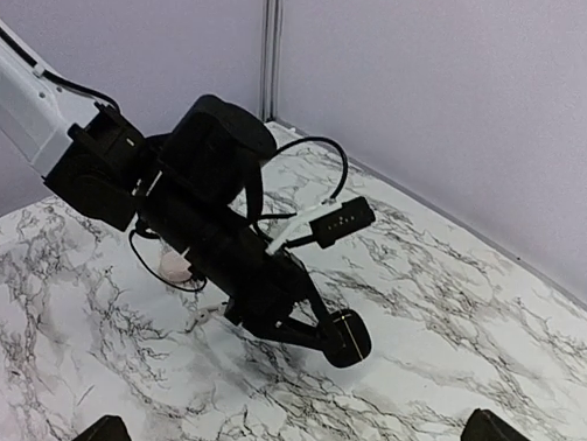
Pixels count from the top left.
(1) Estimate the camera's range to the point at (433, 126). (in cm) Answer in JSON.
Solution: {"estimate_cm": 64.0}
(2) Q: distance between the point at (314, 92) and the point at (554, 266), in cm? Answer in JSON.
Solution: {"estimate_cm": 57.7}
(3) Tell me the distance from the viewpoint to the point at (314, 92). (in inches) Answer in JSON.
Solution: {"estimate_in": 32.5}
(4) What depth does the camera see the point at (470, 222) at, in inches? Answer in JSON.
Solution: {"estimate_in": 25.3}
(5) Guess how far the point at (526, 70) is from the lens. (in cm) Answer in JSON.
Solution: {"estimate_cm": 47.9}
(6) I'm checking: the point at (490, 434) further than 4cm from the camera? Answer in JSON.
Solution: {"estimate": true}
